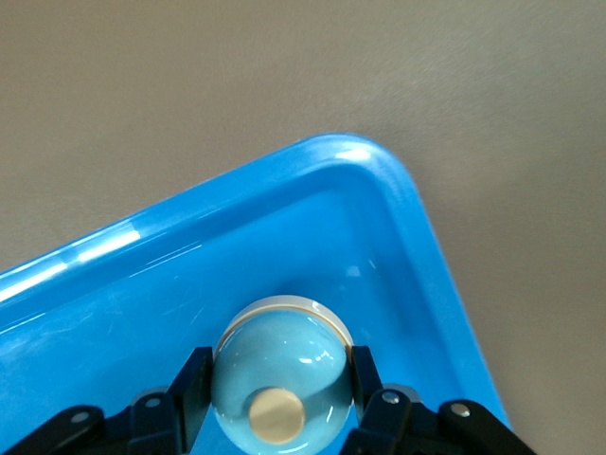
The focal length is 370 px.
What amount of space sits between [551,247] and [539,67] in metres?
0.095

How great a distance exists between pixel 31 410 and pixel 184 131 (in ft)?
0.553

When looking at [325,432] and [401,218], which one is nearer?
[325,432]

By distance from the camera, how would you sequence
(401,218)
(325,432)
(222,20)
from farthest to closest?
(222,20) → (401,218) → (325,432)

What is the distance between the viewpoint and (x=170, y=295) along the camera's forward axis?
19.0 centimetres

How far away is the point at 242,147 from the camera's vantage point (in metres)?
0.188

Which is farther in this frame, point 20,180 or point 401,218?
point 20,180

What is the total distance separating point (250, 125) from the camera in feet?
0.615

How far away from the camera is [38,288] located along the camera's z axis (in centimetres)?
15.3

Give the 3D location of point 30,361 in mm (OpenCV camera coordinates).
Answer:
(-144, 70, 191)

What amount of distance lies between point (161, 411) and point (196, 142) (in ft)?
0.418

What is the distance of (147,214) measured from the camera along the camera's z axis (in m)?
0.153

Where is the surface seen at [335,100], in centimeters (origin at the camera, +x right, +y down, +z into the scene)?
(1.6, -6.6, 18.7)

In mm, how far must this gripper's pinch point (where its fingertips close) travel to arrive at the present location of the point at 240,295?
44

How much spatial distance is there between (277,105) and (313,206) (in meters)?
0.054

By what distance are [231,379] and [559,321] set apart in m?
0.180

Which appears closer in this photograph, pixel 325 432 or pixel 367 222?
pixel 325 432

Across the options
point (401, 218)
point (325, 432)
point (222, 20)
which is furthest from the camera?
point (222, 20)

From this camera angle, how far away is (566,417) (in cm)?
20.6

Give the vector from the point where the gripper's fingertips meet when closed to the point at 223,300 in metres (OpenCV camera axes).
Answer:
(-0.032, -0.023, 0.028)

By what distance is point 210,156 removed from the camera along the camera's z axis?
18.8cm

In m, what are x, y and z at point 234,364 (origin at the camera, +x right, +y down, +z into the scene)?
(-0.026, 0.051, 0.136)

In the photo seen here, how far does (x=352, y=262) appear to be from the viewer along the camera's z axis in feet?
0.631

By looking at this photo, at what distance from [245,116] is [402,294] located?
121mm

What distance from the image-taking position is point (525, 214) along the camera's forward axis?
19.5 cm

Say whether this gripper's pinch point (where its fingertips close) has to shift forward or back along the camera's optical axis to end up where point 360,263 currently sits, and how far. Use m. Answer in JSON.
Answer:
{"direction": "forward", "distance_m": 0.029}

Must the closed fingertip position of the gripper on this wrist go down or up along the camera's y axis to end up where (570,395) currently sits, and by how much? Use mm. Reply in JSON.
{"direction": "down", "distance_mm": 34}
